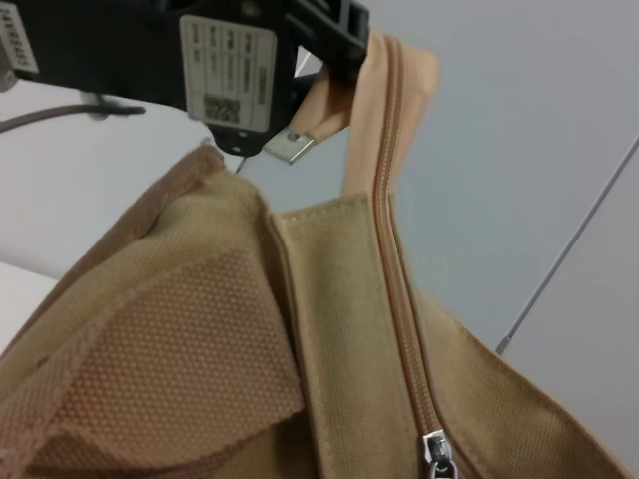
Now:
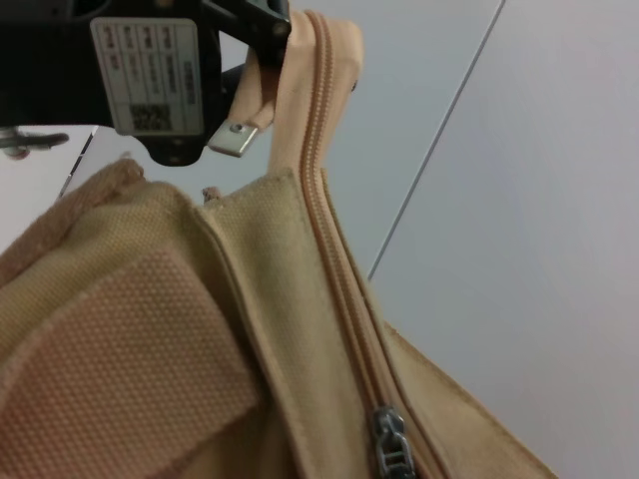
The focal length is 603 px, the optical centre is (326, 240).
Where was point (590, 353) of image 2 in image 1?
out of view
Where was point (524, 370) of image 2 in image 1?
out of view
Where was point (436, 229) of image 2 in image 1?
[626, 218]
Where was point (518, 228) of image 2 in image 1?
out of view
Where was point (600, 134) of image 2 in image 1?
out of view
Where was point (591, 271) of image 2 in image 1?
out of view
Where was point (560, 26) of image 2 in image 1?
out of view
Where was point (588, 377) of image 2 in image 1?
out of view
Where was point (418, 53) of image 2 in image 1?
[622, 19]
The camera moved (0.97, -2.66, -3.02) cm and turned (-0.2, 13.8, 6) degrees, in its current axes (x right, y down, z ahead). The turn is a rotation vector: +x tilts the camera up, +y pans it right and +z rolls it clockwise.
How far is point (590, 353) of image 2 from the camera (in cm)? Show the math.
In image 1: out of view, so can't triangulate
Estimated depth: about 46.0 cm
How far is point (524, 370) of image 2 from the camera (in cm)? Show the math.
In image 1: out of view, so can't triangulate
Estimated depth: about 47.5 cm
